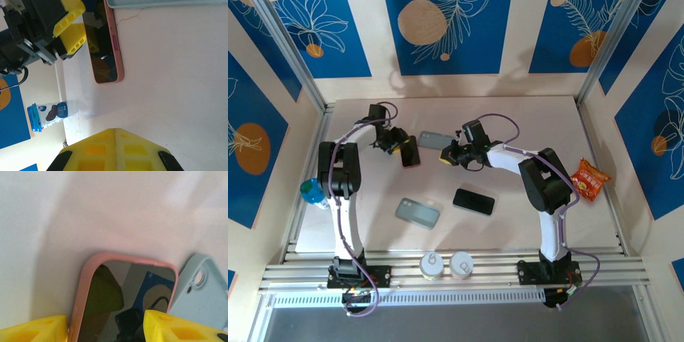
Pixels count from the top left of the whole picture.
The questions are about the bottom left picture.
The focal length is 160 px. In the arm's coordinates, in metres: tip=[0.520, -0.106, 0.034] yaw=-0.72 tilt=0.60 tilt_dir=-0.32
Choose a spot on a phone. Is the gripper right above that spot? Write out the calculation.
Phone: at (126, 299)
Where the gripper would land: (102, 316)
Gap right in the image ≈ 0.017 m
Gap up in the image ≈ 0.007 m
Image right, in the arm's axes = (cos(yaw), sin(yaw)) = (cos(-0.72), sin(-0.72)) = (0.752, -0.659)
Image up, in the arm's axes = (-sin(yaw), cos(yaw)) = (0.659, 0.752)
Move = gap right × image right + gap up × image up = 0.017 × (0.752, -0.659) + 0.007 × (0.659, 0.752) = (0.017, -0.006) m
New position = tip + move = (0.520, -0.106) + (0.017, -0.006) = (0.537, -0.112) m
Distance to move = √(0.017² + (-0.006)²) = 0.018 m
Lined up (within 0.02 m)? 0.018 < 0.02, so yes
